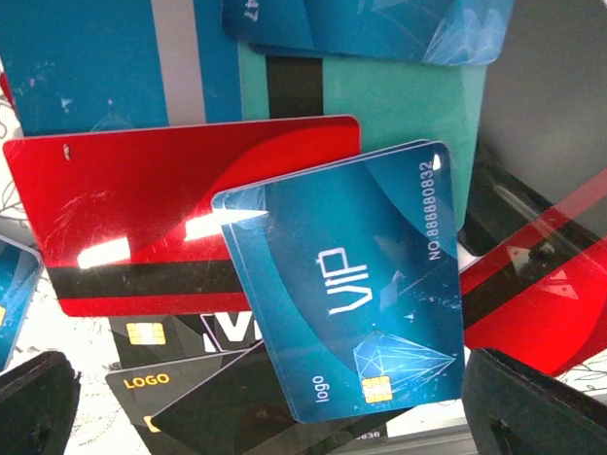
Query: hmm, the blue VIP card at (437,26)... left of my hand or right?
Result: To grasp the blue VIP card at (437,26), the jaws have to slide right.
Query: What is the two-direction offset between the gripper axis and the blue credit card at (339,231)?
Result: The sideways and vertical offset from the gripper's axis to the blue credit card at (339,231) is 1.6 cm right and 2.5 cm up.
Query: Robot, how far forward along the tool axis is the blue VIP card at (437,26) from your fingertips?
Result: The approach depth from the fingertips to the blue VIP card at (437,26) is about 2.4 cm.
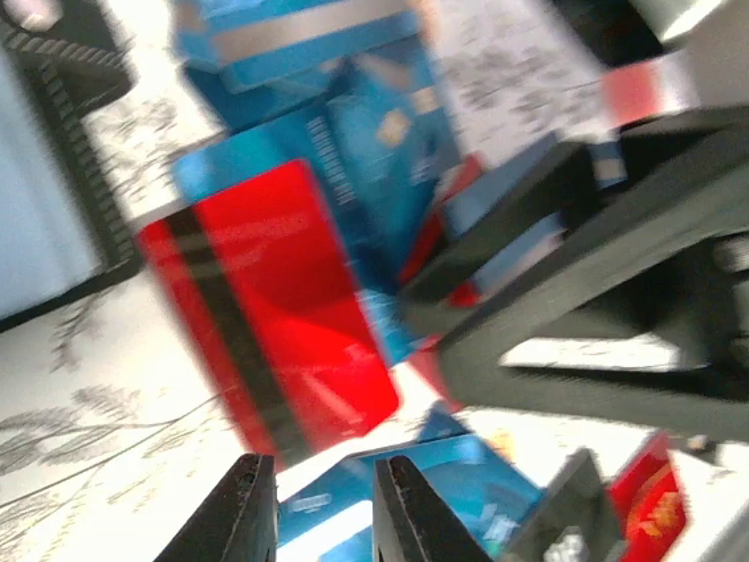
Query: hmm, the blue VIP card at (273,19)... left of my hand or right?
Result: To grasp the blue VIP card at (273,19), the jaws have to slide left.
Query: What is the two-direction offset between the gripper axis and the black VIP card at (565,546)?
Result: The sideways and vertical offset from the gripper's axis to the black VIP card at (565,546) is 9.6 cm right and 12.1 cm down.
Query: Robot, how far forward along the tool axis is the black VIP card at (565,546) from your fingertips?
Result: The approach depth from the fingertips to the black VIP card at (565,546) is about 9.0 cm.
